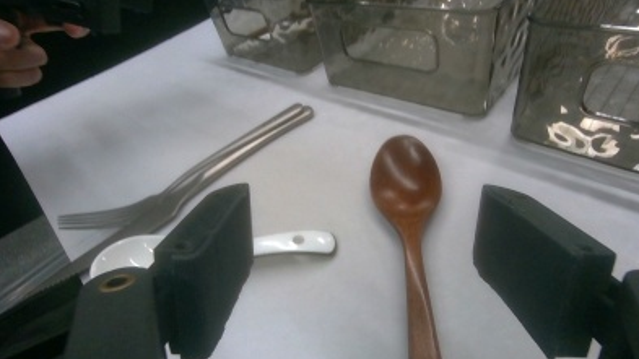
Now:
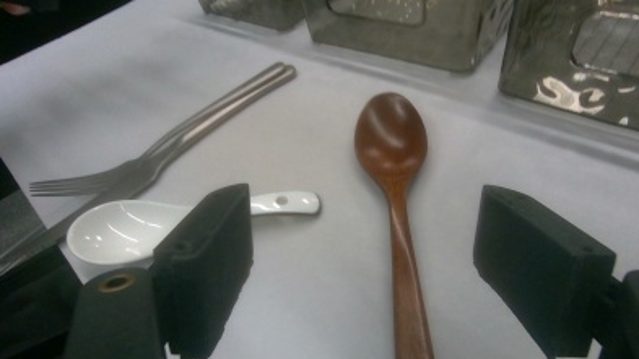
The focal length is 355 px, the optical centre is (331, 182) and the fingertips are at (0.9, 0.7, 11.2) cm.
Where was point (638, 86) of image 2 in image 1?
out of view
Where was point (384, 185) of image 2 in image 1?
[399, 227]
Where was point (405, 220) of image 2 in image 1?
[420, 261]
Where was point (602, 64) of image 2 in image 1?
[613, 111]
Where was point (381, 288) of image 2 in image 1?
[395, 322]
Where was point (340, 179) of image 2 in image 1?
[356, 220]
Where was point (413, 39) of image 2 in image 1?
[427, 84]
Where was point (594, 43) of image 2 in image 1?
[604, 88]
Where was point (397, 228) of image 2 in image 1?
[412, 270]
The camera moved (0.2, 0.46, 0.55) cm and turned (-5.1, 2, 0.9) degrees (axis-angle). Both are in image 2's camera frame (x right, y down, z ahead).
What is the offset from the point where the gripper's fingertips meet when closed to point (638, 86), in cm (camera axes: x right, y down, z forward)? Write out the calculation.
Match in image 1: out of view, so can't triangulate
Estimated depth ≈ 17.0 cm
Right of the camera ≈ 14.9 cm
Down from the camera ≈ -4.6 cm
From the fingertips = (right, down, depth) - fingertips = (14.9, -4.6, 17.0) - (0.9, 0.7, 11.2) = (14.0, -5.3, 5.8) cm
Between the fingers? no
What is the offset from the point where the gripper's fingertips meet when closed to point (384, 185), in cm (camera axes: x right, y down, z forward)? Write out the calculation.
Match in image 1: (399, 227)
Lens distortion: small
Without the rotation = (399, 227) rotated by (5.1, -2, -0.9) degrees = (386, 194)
Disparity in y = 194 - 185 = 9 px, too small to triangulate
Estimated depth ≈ 18.4 cm
Right of the camera = (x - centre x) · depth / focal length = (384 - 331) · 18.4 / 355 = 2.7 cm
Down from the camera = (y - centre y) · depth / focal length = (185 - 182) · 18.4 / 355 = 0.2 cm
From the fingertips = (right, down, depth) - fingertips = (2.7, 0.2, 18.4) - (0.9, 0.7, 11.2) = (1.8, -0.5, 7.2) cm
Between the fingers? no
